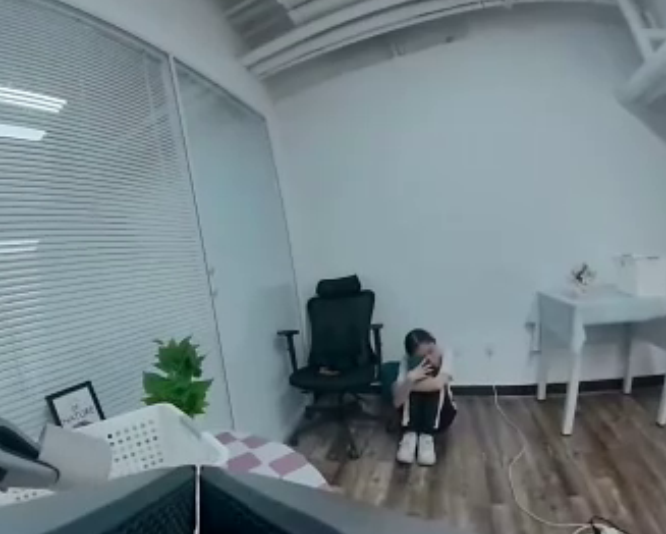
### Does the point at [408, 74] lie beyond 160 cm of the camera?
yes

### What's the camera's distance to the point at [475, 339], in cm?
234.5

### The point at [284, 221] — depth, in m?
2.394

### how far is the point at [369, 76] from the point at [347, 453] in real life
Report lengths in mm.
2714

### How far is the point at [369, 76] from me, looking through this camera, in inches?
97.4

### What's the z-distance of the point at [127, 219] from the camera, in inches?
37.3

